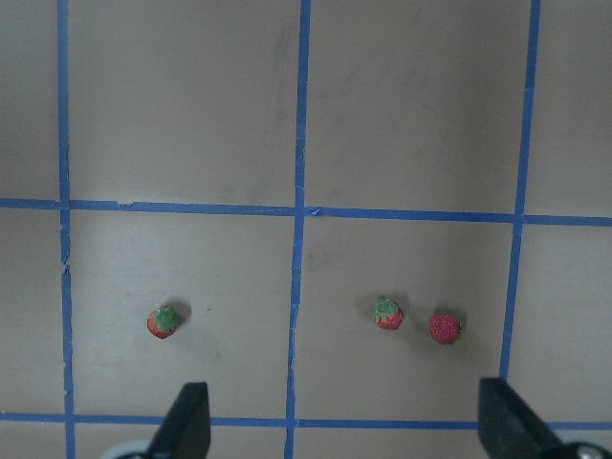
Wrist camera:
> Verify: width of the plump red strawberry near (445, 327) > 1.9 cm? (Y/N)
Y
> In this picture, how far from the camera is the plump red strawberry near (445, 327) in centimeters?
46.5 cm
